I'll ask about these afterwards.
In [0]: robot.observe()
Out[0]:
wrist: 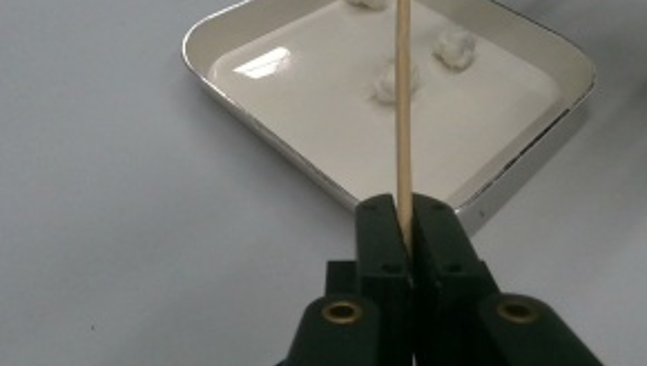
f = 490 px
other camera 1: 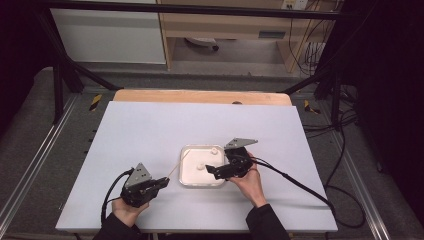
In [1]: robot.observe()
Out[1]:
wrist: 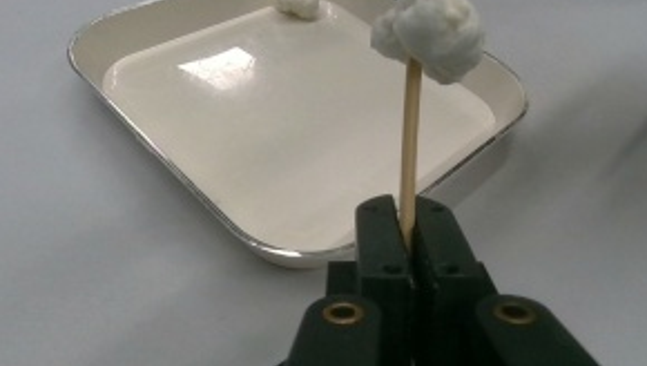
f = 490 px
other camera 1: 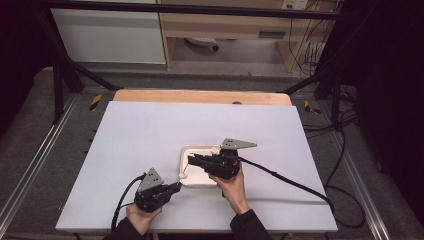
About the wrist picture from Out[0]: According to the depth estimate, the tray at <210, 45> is 23.4 centimeters from the camera.
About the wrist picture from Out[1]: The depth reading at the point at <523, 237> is 17.9 centimeters.
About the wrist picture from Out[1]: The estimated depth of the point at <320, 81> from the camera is 22.4 centimeters.
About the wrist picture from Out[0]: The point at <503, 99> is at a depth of 22.9 centimeters.
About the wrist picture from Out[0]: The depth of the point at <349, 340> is 6.2 centimeters.
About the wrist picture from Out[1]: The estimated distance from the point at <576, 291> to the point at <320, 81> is 13.7 centimeters.
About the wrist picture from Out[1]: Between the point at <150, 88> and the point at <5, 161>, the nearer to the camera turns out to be the point at <5, 161>.
